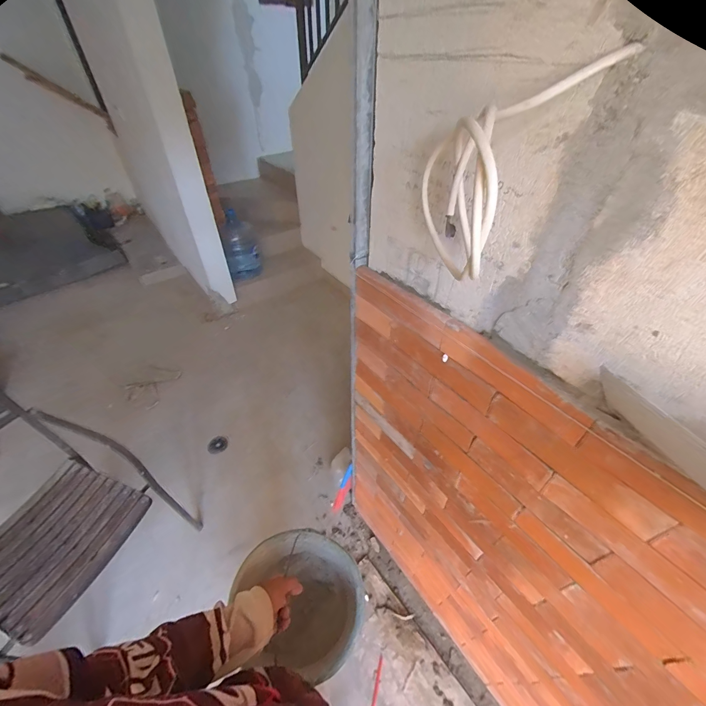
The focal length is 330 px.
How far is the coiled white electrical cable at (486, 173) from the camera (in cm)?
34.2
